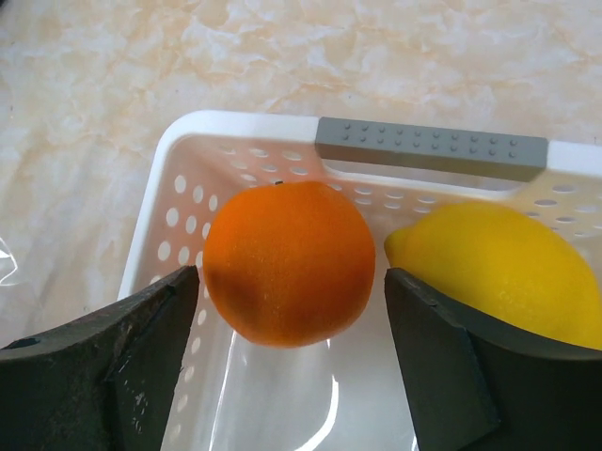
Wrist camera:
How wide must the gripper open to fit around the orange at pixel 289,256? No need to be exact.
approx. 3 in

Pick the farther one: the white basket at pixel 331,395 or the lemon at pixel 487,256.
the white basket

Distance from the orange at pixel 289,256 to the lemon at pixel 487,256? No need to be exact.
approx. 3 in

